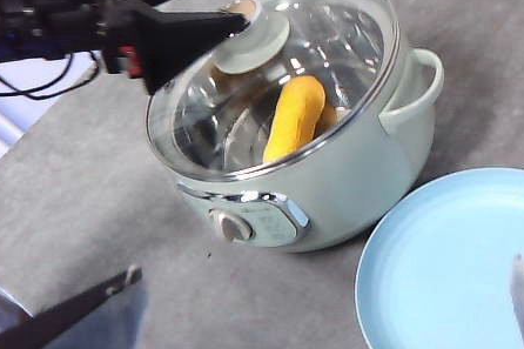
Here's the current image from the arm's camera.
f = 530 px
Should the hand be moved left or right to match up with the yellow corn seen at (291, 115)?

Left, that's it.

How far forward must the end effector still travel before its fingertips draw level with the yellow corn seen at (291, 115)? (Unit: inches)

About 14.4 in, forward only.

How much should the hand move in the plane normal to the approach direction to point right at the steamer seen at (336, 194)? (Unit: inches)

The sideways and vertical offset from the gripper's axis to the steamer seen at (336, 194) is 0.1 in to the right and 3.6 in down.

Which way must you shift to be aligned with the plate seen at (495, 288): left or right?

Confirmed: right.

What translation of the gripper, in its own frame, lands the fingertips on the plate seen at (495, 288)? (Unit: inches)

Measured from the fingertips in gripper coordinates, the plate seen at (495, 288) lies 4.9 in to the right, 6.1 in down and 9.3 in forward.

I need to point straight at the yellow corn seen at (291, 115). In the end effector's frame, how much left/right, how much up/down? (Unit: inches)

It's 1.5 in to the left and 2.0 in down.

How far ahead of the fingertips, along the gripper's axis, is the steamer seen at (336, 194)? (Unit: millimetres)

I'd say 272 mm.

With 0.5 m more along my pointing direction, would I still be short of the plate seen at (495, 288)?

No

